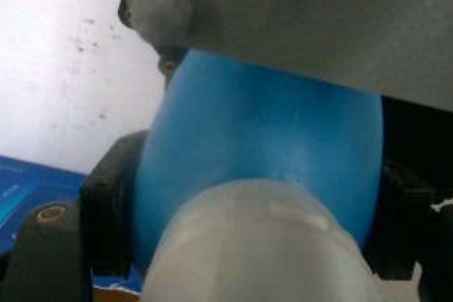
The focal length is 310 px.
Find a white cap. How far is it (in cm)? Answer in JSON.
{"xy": [256, 247], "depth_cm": 5.1}
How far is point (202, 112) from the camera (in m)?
0.072
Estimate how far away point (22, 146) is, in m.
0.362
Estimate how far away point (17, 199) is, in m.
0.292
